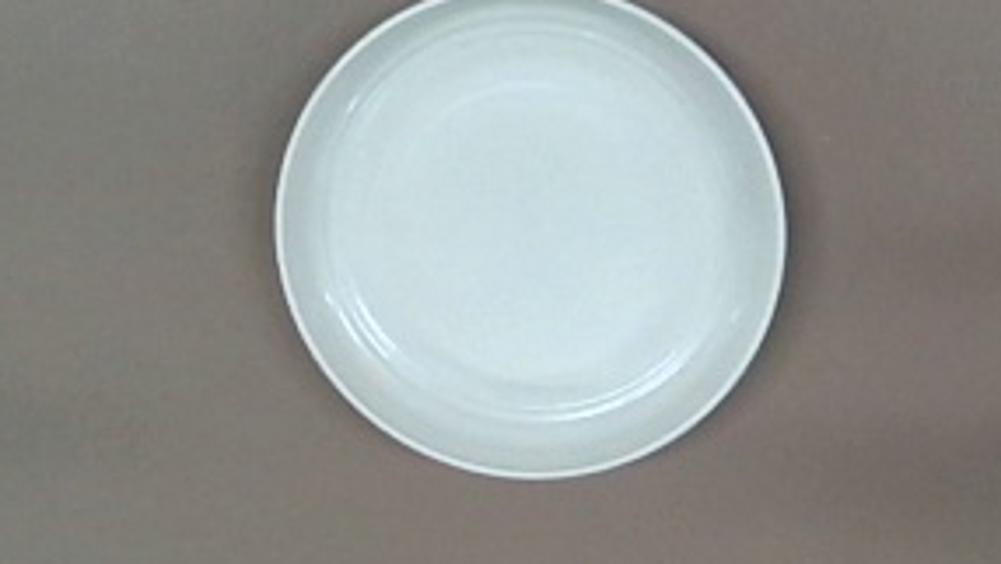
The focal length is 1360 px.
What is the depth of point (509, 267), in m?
0.553
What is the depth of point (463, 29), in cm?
51.9
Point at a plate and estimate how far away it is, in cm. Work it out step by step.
Position in the image: (530, 190)
Opposite edges: (278, 231), (785, 231)
Size in pixels = 785 - 278 = 507 px
Real size ≈ 19.9 cm
Depth = focal length * real size / size in pixels = 1360 * 19.9 / 507 = 53.4 cm
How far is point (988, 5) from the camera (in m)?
0.524
